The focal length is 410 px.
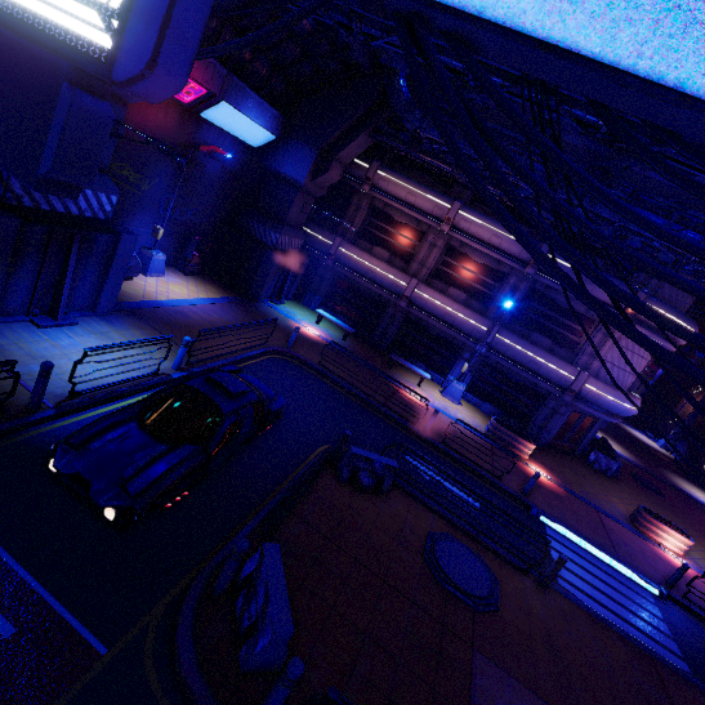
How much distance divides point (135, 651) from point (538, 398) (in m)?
21.5

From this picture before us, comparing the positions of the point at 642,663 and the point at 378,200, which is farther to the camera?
the point at 378,200

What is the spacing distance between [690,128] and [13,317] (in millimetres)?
13689

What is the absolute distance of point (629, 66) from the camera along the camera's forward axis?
3.36 meters

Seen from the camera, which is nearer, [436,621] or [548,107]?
[548,107]

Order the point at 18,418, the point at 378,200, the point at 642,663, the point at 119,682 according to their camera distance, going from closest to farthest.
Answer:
the point at 119,682
the point at 18,418
the point at 642,663
the point at 378,200

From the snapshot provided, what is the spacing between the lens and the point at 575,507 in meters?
17.7

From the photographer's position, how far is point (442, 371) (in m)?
24.3

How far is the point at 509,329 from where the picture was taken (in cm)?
2249

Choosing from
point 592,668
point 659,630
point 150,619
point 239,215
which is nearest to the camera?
point 150,619

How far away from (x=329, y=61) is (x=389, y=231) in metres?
9.29

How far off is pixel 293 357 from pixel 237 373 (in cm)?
626

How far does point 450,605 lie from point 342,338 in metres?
15.5

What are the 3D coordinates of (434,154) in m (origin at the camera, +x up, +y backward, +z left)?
(9.52, -19.21, -3.94)

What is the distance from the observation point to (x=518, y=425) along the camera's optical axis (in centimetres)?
2317

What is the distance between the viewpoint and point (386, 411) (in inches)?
669

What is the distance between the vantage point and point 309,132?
19.7 metres

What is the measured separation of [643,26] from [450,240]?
20.0 m

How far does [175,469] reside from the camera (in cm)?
757

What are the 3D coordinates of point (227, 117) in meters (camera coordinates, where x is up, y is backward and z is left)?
(10.15, -17.20, 5.39)

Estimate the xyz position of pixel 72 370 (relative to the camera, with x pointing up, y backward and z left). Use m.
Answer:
(-0.36, -8.84, 5.99)

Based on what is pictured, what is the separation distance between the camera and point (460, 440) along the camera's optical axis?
59.6 feet

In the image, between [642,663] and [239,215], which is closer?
[642,663]
